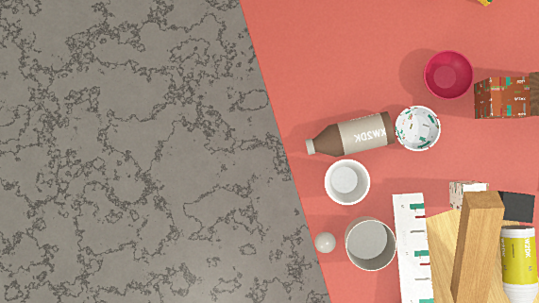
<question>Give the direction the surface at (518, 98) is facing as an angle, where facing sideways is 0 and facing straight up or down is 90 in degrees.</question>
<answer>90°.</answer>
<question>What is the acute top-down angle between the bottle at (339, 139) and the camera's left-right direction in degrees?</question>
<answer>13°.</answer>
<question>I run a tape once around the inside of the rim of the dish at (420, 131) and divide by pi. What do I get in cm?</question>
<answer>7.9 cm.</answer>
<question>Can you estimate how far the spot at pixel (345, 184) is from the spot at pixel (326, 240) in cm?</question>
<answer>11.3 cm.</answer>
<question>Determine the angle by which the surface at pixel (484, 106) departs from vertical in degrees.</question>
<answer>0°.</answer>
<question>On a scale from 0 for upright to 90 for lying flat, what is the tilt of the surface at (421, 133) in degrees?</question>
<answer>89°.</answer>
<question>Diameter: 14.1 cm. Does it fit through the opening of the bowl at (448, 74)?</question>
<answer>No.</answer>
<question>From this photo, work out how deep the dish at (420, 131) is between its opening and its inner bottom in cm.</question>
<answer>3.0 cm.</answer>
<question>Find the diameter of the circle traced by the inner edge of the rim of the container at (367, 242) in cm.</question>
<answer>8.6 cm.</answer>
